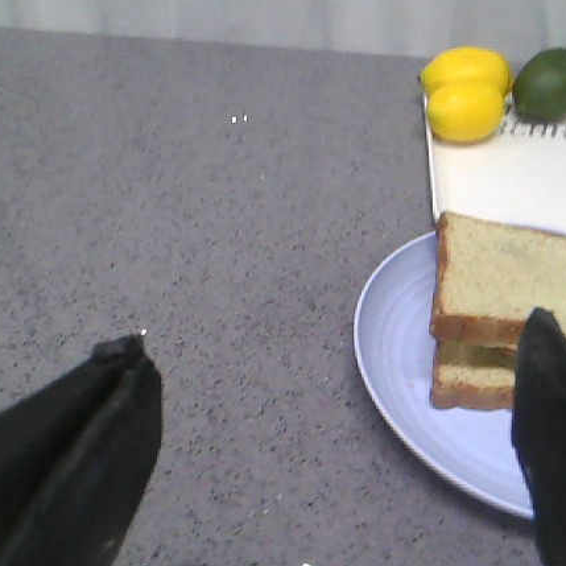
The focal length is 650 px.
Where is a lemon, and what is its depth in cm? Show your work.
Location: (466, 107)
Endpoints: (426, 111), (503, 111)
Size in the image = 503 − 426 = 77 px
Real size ≈ 6.9 cm
Distance from the camera = focal length × real size / size in the image = 650 × 6.9 / 77 = 58.2 cm
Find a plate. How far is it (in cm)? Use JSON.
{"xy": [463, 443], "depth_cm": 35.2}
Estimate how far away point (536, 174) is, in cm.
56.8
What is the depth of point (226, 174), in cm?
54.9
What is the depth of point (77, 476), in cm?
8.0
